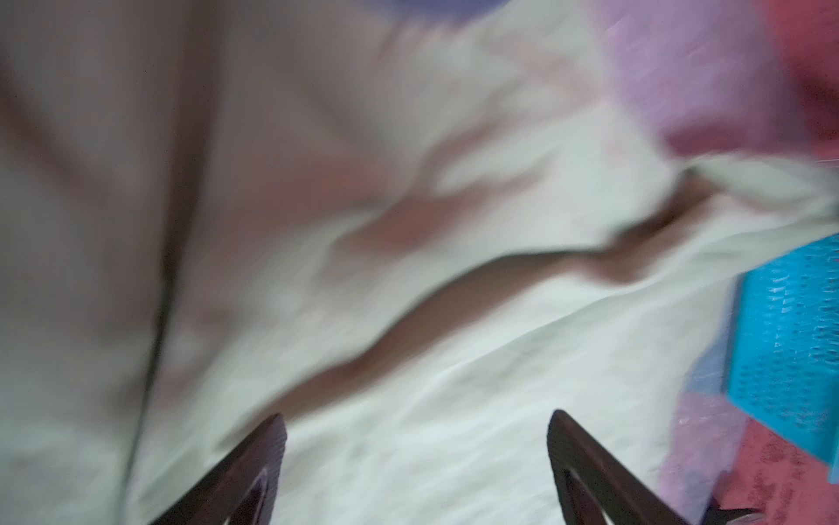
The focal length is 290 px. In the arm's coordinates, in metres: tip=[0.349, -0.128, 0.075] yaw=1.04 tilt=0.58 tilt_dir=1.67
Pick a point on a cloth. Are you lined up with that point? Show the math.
Cloth: at (397, 183)
Spot straight below the gripper: (353, 349)
Gap right in the image ≈ 0.025 m
Gap up in the image ≈ 0.078 m
Image right, in the arm's axes = (cos(yaw), sin(yaw)) = (cos(1.04), sin(1.04)) = (0.506, 0.862)
Image up, in the arm's axes = (-sin(yaw), cos(yaw)) = (-0.862, 0.506)
Move = gap right × image right + gap up × image up = 0.025 × (0.506, 0.862) + 0.078 × (-0.862, 0.506) = (-0.055, 0.061) m
New position = tip + move = (0.349, -0.128) + (-0.055, 0.061) = (0.294, -0.067) m
Length of the move = √((-0.055)² + 0.061²) = 0.082 m
Lined up (within 0.02 m)? 0.082 ≥ 0.02, so no
